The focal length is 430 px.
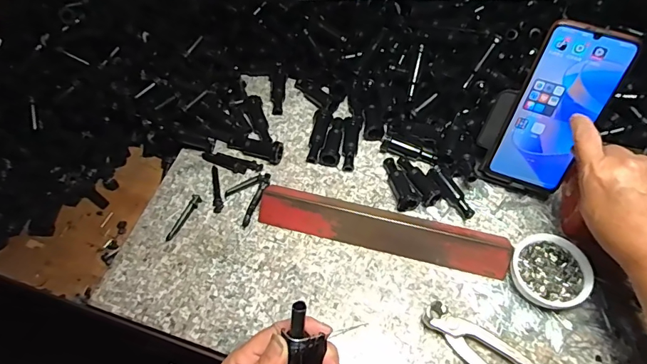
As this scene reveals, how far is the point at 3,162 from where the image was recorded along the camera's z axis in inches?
19.65

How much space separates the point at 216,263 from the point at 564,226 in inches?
14.73

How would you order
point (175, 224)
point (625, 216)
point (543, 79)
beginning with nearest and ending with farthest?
point (625, 216)
point (543, 79)
point (175, 224)

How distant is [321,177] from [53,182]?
32.9 cm

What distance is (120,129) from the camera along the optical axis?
0.548 metres

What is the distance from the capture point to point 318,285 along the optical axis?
435 mm

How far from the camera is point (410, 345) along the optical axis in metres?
0.403

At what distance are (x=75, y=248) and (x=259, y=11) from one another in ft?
1.272

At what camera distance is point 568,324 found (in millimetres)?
414

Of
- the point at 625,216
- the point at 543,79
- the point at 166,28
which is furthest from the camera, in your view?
the point at 166,28

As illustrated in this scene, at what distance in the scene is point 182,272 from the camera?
44.2 cm

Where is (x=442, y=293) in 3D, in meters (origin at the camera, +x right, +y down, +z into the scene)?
(0.118, 0.112, 0.431)

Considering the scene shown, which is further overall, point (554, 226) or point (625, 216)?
point (554, 226)

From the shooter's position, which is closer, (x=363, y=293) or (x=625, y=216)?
(x=625, y=216)

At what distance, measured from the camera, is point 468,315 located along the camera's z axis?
0.419m

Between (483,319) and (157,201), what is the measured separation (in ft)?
1.196

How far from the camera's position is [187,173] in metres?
0.508

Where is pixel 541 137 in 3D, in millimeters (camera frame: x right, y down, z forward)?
(222, -46, 449)

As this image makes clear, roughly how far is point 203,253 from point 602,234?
0.367 meters

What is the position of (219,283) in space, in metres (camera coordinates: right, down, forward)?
(-0.105, 0.102, 0.434)

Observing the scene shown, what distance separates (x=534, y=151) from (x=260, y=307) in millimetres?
324

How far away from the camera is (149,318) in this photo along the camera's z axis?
41.6 cm

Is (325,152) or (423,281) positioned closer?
(423,281)
